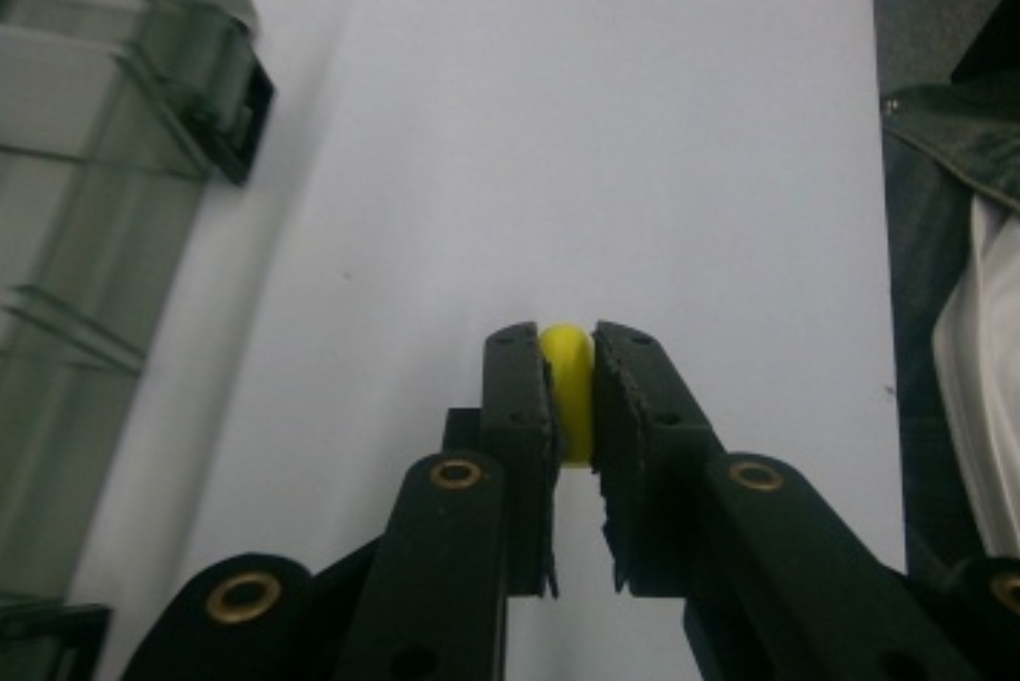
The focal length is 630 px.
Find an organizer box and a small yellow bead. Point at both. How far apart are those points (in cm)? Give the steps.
Organizer box: at (33, 294), depth ≈ 9.8 cm
Small yellow bead: at (564, 386), depth ≈ 9.3 cm
Difference in the image plane ≈ 8.5 cm
Depth difference = 9.8 − 9.3 = 0.5 cm
Straight-line distance = √(difference in the image plane² + depth difference²) = √(8.5² + 0.5²) = 8.5 cm
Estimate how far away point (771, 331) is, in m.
0.151
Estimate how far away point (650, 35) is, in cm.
17.7
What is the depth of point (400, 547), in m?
0.058
